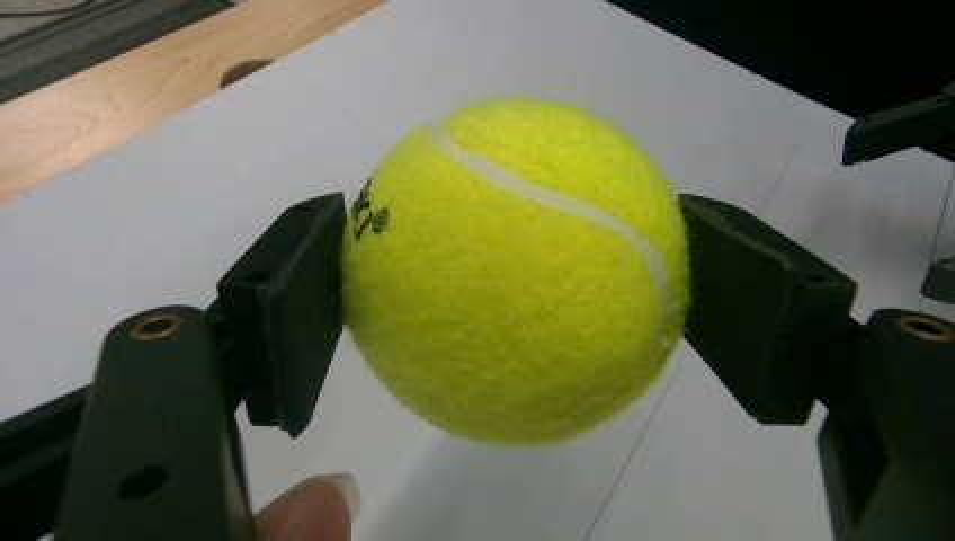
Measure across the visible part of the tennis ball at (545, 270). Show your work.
Real size ≈ 6.6 cm
Endpoints: (343, 270), (688, 270)
Size in pixels = 688 - 343 = 345 px
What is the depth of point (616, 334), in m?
0.083
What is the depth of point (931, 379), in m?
0.061
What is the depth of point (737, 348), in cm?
8.9
